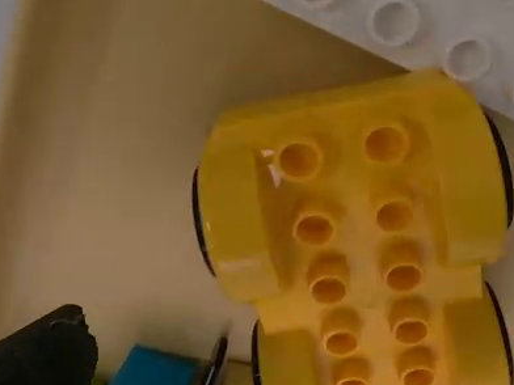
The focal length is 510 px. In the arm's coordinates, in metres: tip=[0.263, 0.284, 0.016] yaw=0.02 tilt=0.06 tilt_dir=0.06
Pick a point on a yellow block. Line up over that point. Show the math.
Yellow block: at (353, 202)
Spot straight below the gripper: (317, 282)
Gap right in the picture ≈ 0.007 m
Gap up in the picture ≈ 0.018 m
Picture right, in the arm's axes = (cos(yaw), sin(yaw)) = (cos(0.02), sin(0.02)) = (1.000, 0.020)
Picture up, in the arm's axes = (-sin(yaw), cos(yaw)) = (-0.020, 1.000)
Move = gap right · picture right + gap up · picture up = 0.007 · (1.000, 0.020) + 0.018 · (-0.020, 1.000) = (0.007, 0.018) m
Target = tip + move = (0.263, 0.284) + (0.007, 0.018) = (0.270, 0.302) m
Distance to move = √(0.007² + 0.018²) = 0.019 m
Lined up before moving (within 0.02 m)? 0.019 < 0.02, so yes
